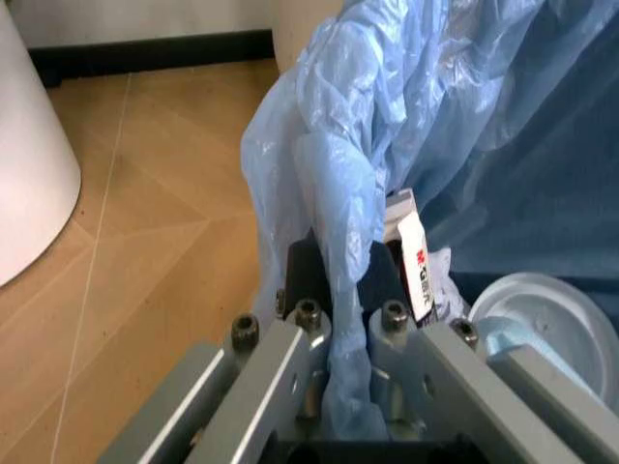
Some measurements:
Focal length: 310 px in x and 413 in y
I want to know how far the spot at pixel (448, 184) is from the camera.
8.8 inches.
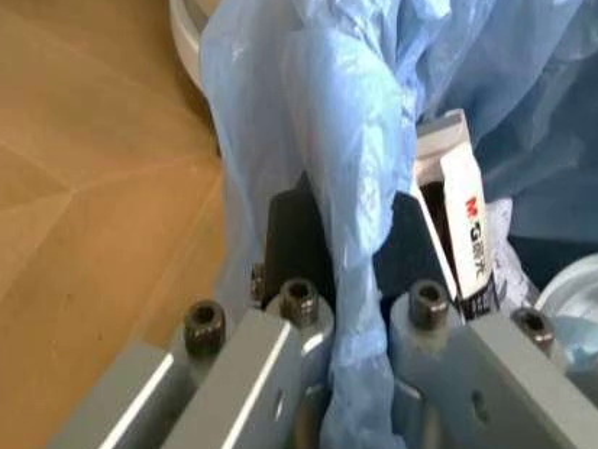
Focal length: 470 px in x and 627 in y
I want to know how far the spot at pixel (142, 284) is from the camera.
19.8 inches.
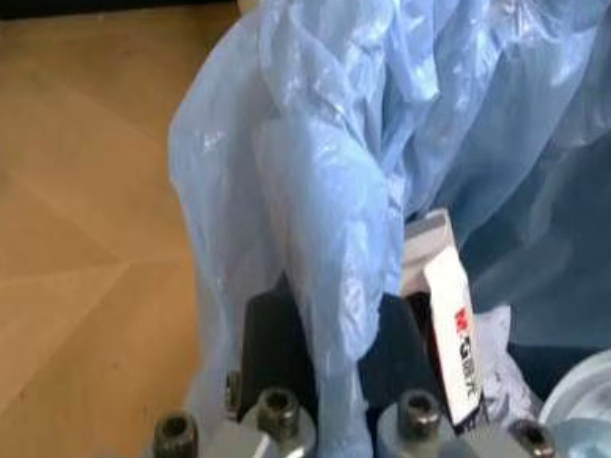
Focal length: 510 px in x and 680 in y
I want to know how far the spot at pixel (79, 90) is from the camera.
29.0 inches.
